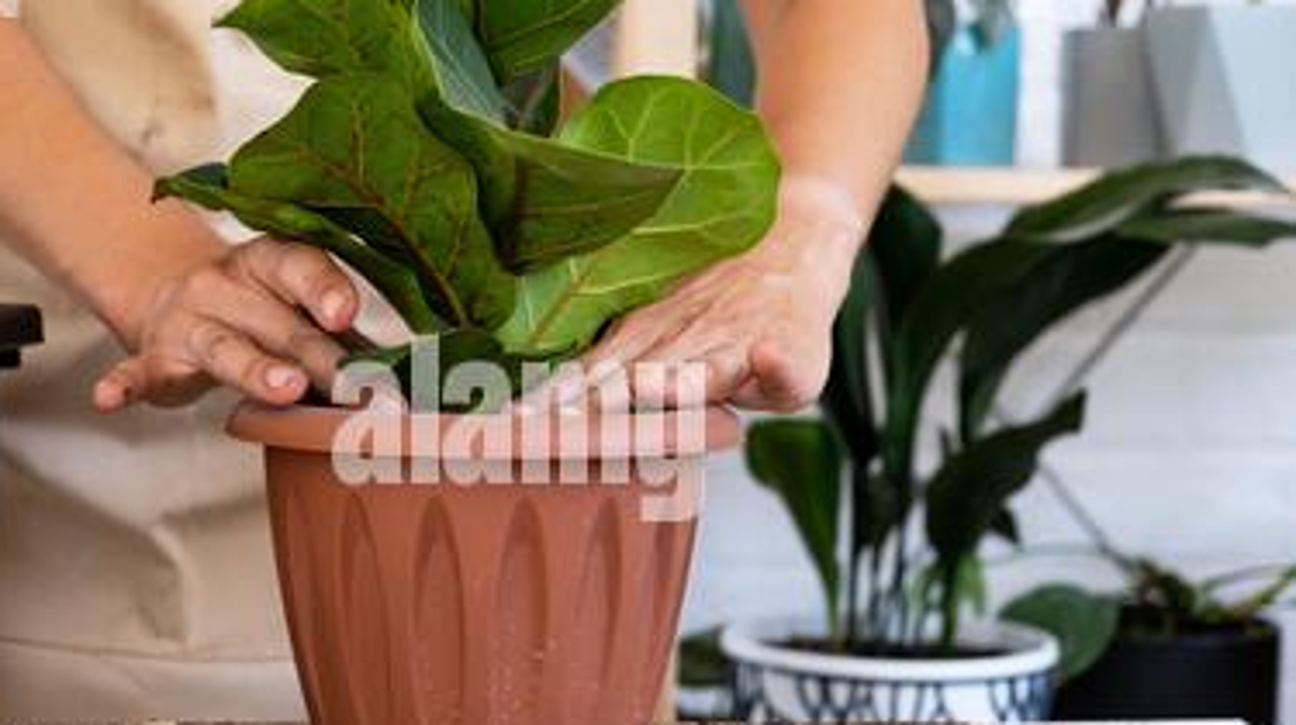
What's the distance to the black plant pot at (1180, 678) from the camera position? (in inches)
103.9 in.

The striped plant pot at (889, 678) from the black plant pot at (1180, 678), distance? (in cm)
Straight line: 37.6 cm.

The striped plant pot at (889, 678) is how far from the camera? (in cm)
The camera is 235.7 cm from the striped plant pot at (889, 678).

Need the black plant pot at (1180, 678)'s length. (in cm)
16.5 cm.

